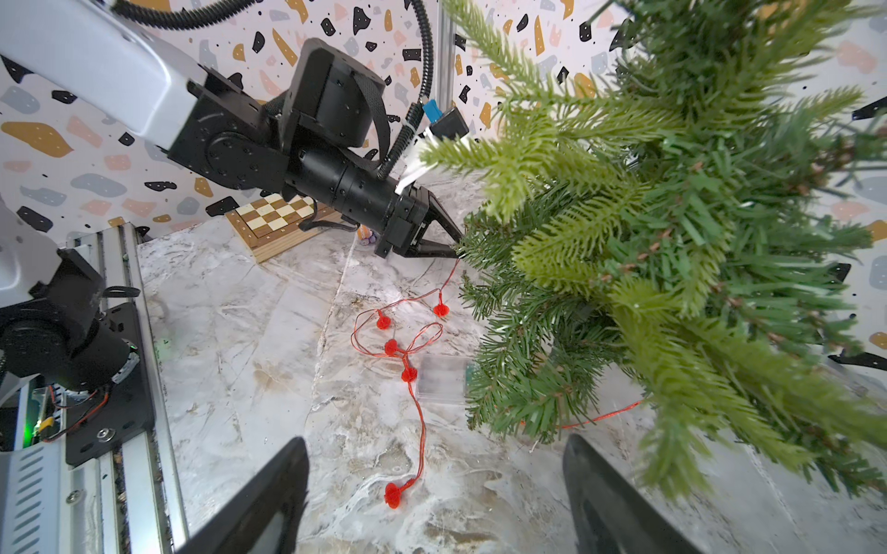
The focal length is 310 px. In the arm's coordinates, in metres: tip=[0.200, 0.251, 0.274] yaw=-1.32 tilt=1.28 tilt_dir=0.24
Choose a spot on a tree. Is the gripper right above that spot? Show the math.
Tree: pixel (648, 245)
Where the gripper would land: below the picture
Error right in the picture: about 0.084 m
Error up in the picture: about 0.065 m
Picture right, in the arm's axes = (cos(yaw), sin(yaw)) = (cos(-1.32), sin(-1.32)) = (0.248, -0.969)
Picture up, in the arm's axes = (-sin(yaw), cos(yaw)) = (0.969, 0.248)
Move = error right * picture right + error up * picture up = 0.084 * (0.248, -0.969) + 0.065 * (0.969, 0.248) = (0.084, -0.065) m
New position = tip + move = (0.200, 0.251) + (0.084, -0.065) = (0.284, 0.186) m
Distance to move = sqrt(0.084^2 + (-0.065)^2) = 0.106 m
Lined up (within 0.02 m)? 0.106 >= 0.02, so no
